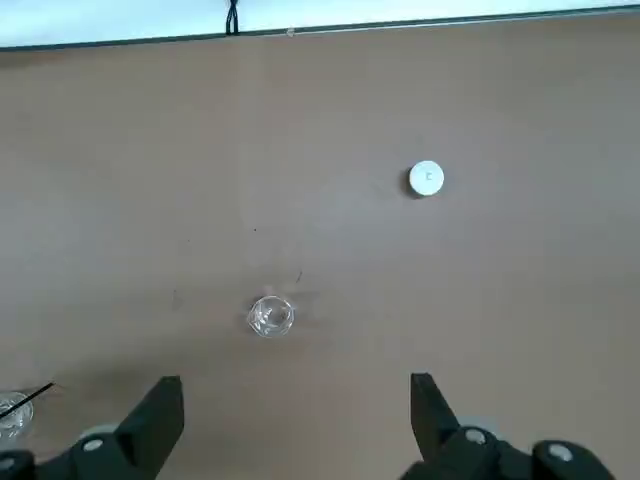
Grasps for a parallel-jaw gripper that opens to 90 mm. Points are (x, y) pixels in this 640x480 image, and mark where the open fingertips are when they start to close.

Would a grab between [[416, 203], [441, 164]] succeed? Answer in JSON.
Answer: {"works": true}

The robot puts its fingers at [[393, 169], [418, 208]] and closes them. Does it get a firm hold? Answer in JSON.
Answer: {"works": false, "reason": "slips"}

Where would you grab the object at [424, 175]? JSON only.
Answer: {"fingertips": [[411, 159], [433, 200]]}

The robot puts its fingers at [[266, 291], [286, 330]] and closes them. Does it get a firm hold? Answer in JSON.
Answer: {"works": true}

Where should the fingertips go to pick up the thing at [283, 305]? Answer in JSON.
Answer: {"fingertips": [[250, 300], [296, 326]]}

